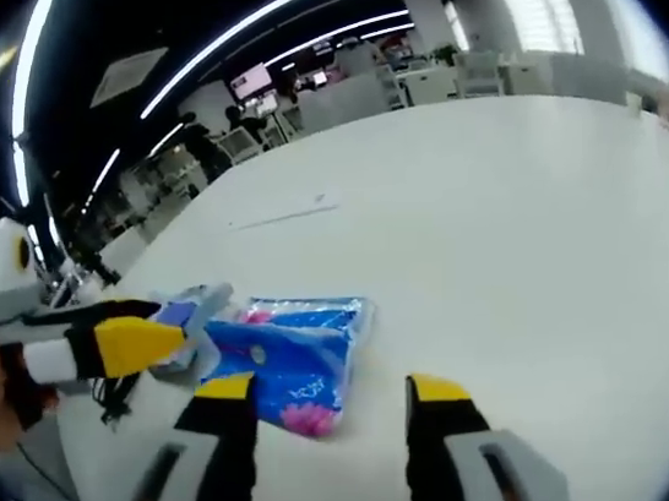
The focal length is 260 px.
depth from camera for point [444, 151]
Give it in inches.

approximately 14.8 in

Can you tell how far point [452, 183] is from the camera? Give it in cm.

approximately 29.5 cm

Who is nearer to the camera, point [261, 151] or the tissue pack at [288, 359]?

the tissue pack at [288, 359]

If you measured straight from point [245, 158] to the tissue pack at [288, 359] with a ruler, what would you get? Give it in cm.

approximately 317.7 cm

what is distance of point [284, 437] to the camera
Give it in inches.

approximately 5.4 in

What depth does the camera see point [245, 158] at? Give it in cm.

approximately 290.3 cm

